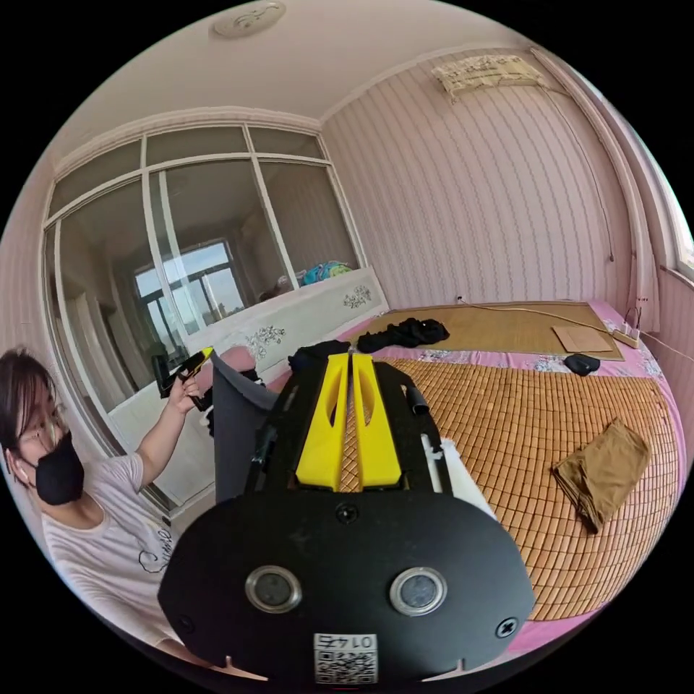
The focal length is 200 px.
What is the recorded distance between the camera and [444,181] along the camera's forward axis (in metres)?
1.231

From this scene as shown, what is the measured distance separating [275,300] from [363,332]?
736 millimetres

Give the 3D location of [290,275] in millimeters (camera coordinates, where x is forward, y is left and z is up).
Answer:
(1493, 451, 607)

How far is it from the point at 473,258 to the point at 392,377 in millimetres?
1851

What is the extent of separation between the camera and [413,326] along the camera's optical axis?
1214 mm

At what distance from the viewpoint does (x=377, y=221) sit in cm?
178.5

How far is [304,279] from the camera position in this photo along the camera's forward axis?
6.094ft

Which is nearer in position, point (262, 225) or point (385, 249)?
point (262, 225)

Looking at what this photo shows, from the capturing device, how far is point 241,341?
3.887ft

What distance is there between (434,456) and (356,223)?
2.352m

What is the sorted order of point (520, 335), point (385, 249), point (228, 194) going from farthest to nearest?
1. point (385, 249)
2. point (228, 194)
3. point (520, 335)

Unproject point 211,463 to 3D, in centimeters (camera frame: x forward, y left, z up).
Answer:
(113.8, 98.8, -79.8)

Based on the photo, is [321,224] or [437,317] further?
[321,224]

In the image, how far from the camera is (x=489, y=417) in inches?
20.88

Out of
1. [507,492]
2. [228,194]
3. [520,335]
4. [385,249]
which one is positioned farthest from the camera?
[385,249]

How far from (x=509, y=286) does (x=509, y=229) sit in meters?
0.467

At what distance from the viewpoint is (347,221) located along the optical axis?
1.911 m

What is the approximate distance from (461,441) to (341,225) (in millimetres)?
2255

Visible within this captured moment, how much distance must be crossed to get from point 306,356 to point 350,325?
889mm

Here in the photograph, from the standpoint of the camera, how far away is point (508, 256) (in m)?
1.205

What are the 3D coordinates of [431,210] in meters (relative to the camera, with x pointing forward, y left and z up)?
(1.430, -0.735, 1.252)

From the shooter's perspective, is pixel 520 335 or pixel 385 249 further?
pixel 385 249

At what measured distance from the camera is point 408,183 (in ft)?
4.670
